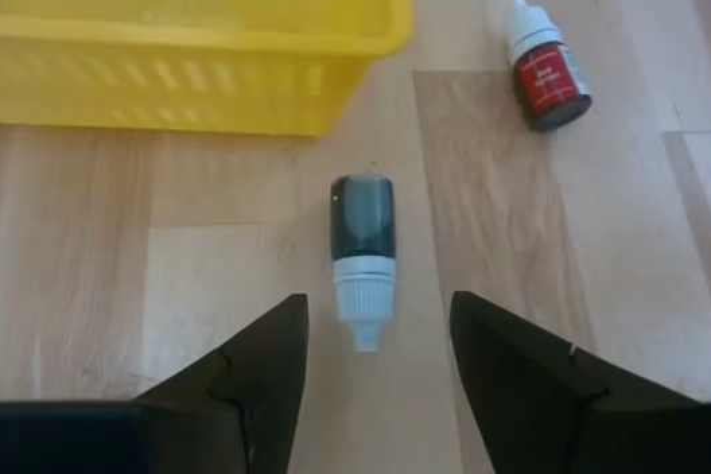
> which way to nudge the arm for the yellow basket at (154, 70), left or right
left
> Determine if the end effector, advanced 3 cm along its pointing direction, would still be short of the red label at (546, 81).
yes
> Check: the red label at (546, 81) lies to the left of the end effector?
no
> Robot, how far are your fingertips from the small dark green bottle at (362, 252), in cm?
approx. 1.8 cm
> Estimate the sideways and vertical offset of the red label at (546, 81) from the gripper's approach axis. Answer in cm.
right by 5.5 cm, up by 5.4 cm
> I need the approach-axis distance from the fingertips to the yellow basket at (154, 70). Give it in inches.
approx. 0.4 in
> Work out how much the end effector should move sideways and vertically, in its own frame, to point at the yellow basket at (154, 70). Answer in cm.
left by 5.5 cm, up by 5.7 cm
